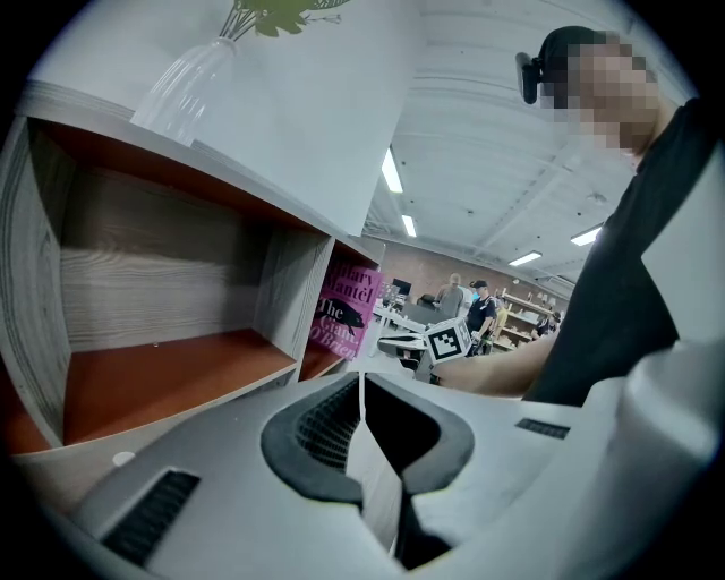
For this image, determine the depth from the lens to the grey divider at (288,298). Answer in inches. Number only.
10.0
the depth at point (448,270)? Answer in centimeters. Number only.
405.3
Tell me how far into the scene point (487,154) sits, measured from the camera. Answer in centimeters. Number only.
128.9
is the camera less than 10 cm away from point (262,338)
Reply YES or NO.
NO
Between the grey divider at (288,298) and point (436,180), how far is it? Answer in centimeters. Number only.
273.8
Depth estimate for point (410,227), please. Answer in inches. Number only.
137.9
